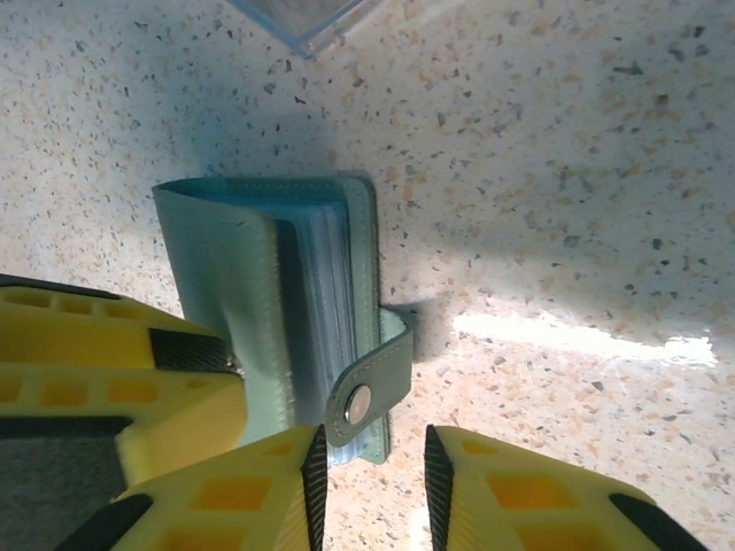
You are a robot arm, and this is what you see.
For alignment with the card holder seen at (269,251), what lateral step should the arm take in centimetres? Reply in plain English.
The side offset from the fingertips to the card holder seen at (269,251) works out to 2.6 cm to the left.

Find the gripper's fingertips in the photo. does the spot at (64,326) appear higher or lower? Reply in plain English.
The spot at (64,326) is higher in the photo.

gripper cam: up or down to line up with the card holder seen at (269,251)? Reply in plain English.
To face the card holder seen at (269,251) head-on, the arm should shift in its camera frame up.

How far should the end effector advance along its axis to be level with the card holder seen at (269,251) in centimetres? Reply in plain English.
Along the gripper's pointing direction, the card holder seen at (269,251) lies ahead of the fingertips by 3.6 cm.

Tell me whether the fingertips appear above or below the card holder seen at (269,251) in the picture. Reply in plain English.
In the picture, the fingertips are below the card holder seen at (269,251).

